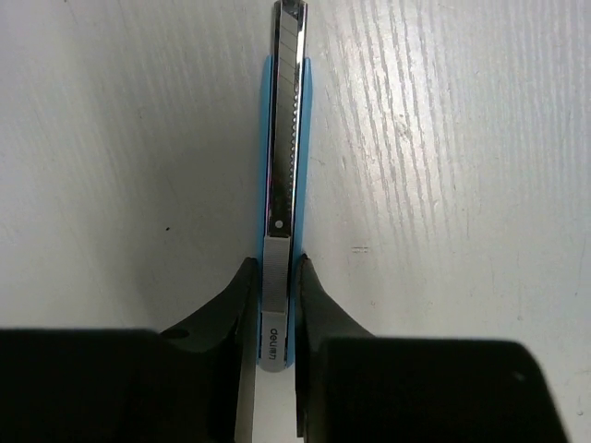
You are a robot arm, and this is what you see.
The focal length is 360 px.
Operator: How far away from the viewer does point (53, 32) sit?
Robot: 12.3 cm
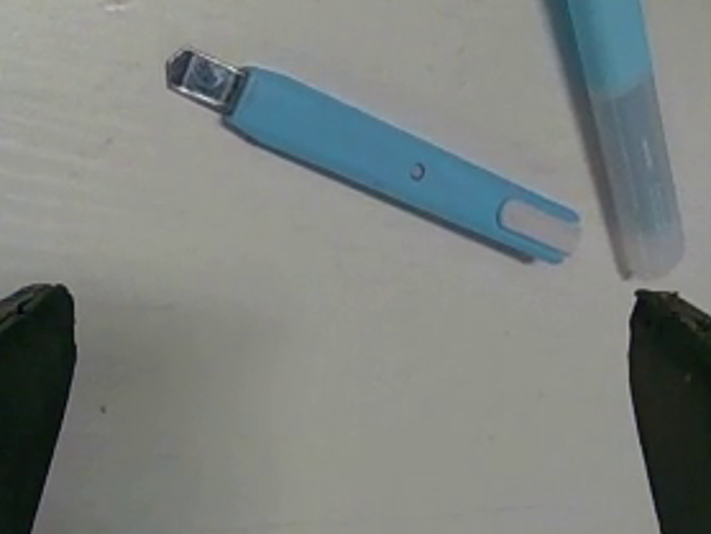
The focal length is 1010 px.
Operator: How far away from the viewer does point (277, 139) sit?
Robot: 25.5 cm
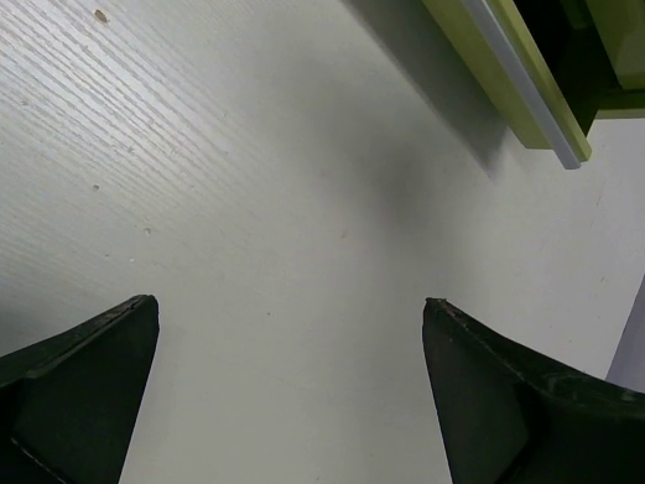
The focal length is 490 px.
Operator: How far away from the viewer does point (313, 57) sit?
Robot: 30.8 cm
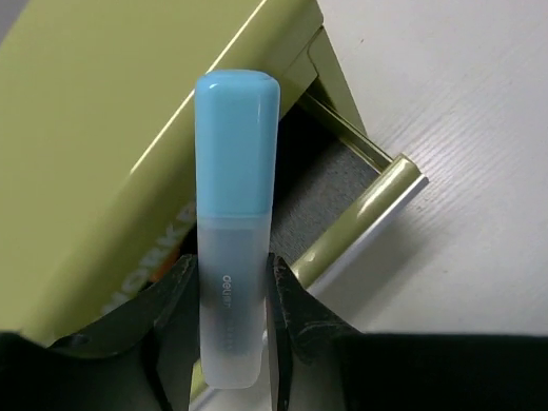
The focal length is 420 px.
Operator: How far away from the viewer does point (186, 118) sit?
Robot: 18.7 cm
